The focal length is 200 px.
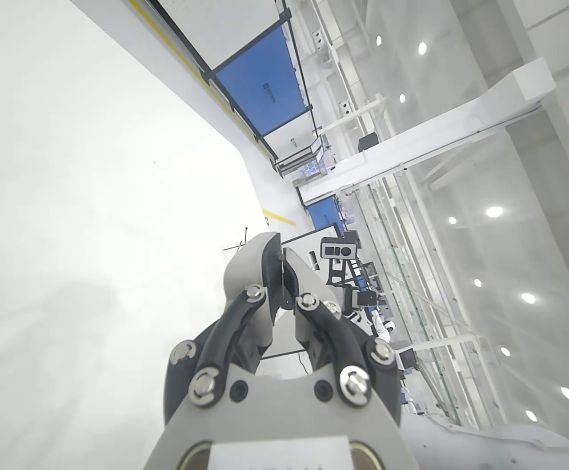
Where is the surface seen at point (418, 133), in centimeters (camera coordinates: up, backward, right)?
(136.1, -257.9, 184.6)

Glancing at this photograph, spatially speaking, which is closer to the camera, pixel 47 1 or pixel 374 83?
pixel 47 1

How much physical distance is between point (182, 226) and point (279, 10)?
1.741 metres

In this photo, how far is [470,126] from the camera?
2.303 meters

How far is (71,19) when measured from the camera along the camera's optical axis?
25.6 cm

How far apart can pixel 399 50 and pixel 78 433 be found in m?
4.762

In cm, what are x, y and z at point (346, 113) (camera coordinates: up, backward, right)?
(229.6, -364.8, 126.9)

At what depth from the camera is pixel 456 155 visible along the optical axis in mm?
2966

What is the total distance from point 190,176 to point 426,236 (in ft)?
14.869

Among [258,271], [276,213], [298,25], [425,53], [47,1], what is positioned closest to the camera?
[258,271]

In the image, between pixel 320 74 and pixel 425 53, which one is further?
pixel 320 74

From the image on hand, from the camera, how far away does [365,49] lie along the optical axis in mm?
3560

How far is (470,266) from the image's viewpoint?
329.5 cm

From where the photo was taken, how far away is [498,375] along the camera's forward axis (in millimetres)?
3385

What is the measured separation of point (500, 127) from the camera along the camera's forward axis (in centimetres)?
217.0

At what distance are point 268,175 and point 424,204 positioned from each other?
3.111 m

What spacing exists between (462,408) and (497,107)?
5185mm

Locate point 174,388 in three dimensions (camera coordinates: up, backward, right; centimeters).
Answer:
(-4.7, -6.1, -3.2)

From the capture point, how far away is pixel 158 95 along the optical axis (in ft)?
1.221

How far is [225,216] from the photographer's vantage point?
46.7cm

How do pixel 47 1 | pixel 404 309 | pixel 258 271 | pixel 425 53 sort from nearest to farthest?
pixel 258 271
pixel 47 1
pixel 425 53
pixel 404 309

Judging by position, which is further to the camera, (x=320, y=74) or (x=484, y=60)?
(x=320, y=74)

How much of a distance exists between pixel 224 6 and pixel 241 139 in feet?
2.842
